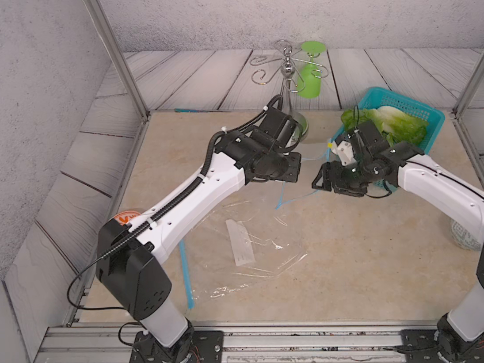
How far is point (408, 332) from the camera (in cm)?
76.4
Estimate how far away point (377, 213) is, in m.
0.971
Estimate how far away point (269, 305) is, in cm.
81.1
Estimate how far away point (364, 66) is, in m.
1.133
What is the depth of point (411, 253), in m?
0.893
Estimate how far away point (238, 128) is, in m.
0.620
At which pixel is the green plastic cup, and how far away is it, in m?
(309, 79), 1.083 m
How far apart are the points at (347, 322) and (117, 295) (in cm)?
55.7
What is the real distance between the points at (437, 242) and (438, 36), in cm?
61.9
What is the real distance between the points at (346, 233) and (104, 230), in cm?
65.6
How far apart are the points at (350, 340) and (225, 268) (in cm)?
34.5
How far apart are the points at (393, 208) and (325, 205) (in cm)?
19.8
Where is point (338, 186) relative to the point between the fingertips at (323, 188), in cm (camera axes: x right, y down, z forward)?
2.2, -2.0, -10.6
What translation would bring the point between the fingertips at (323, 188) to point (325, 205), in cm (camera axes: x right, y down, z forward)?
2.0, 7.2, 12.9
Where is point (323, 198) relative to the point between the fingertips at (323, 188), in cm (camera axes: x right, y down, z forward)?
1.9, 5.5, 15.0
